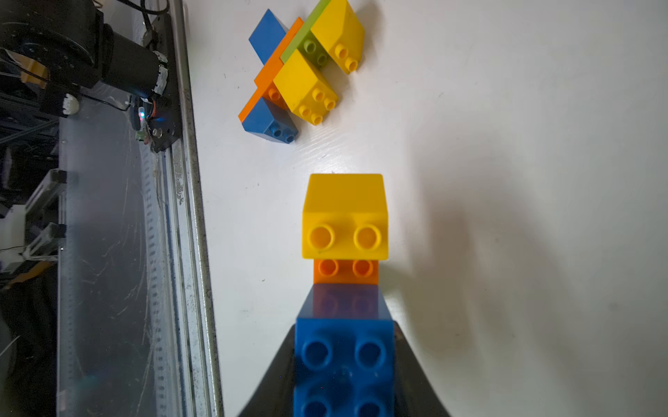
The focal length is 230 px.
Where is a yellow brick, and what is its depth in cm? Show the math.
Location: (344, 220)
Edge pixels: (302, 217), (387, 217)
Size in the image = 387 - 302 = 85 px
Physical size ≈ 3.1 cm
Distance from the camera = focal length × physical size / size in the image = 230 × 3.1 / 85 = 8.4 cm
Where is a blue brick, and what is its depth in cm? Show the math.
Location: (344, 327)
Edge pixels: (294, 350), (393, 350)
Size in the image = 393 - 294 = 99 px
Physical size ≈ 3.1 cm
Distance from the camera = focal length × physical size / size in the image = 230 × 3.1 / 99 = 7.2 cm
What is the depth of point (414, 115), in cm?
16.5
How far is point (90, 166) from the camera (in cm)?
45.7
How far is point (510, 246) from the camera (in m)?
0.14
